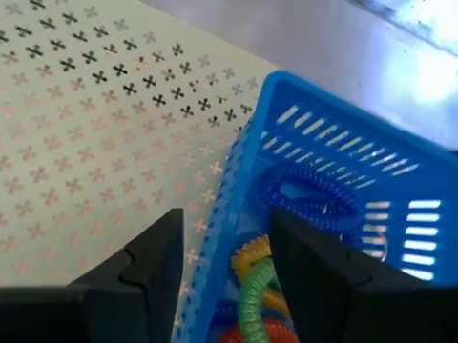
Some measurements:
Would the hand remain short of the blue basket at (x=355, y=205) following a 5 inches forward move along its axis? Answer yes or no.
No.
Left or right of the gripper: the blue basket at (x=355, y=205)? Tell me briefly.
Right, as far as I can tell.
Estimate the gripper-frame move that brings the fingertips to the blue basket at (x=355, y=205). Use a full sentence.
It's 3.1 inches to the right, 1.0 inches down and 2.6 inches forward in the gripper's frame.
